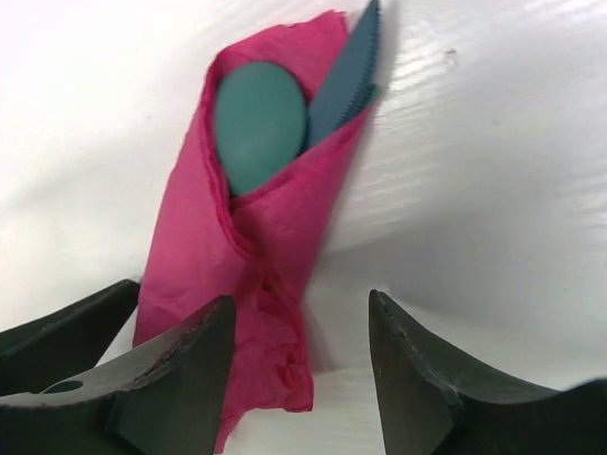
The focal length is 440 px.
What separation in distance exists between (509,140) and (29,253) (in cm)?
24.9

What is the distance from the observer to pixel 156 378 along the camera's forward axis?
0.078m

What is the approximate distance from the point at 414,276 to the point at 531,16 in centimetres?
8.3

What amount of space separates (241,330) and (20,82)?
6.07 inches

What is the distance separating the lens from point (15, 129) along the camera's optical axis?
220mm

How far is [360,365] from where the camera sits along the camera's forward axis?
0.564 ft

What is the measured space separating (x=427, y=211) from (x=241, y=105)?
0.225 ft

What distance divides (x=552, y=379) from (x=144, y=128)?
178 mm

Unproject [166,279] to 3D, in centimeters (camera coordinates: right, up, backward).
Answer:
(-5.5, -2.1, -17.9)

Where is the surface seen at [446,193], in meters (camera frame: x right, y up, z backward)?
(0.045, 0.011, -0.137)

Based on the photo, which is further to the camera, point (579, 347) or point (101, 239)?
point (101, 239)

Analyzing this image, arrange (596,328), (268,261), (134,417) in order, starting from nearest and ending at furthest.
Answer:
1. (134,417)
2. (596,328)
3. (268,261)

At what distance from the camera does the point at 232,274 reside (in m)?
0.160

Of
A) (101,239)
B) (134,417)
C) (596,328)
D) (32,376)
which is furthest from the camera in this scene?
(101,239)

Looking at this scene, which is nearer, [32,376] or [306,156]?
[306,156]

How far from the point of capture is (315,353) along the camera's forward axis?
7.10 inches

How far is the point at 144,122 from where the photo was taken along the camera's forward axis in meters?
0.182

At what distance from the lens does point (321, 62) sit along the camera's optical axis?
13.6 cm

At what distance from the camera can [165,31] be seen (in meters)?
0.164

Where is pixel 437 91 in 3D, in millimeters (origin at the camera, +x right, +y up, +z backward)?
(39, 40, -129)

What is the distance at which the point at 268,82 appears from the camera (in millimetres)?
139

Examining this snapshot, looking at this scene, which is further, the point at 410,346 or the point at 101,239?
the point at 101,239

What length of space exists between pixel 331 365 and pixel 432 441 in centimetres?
11.4
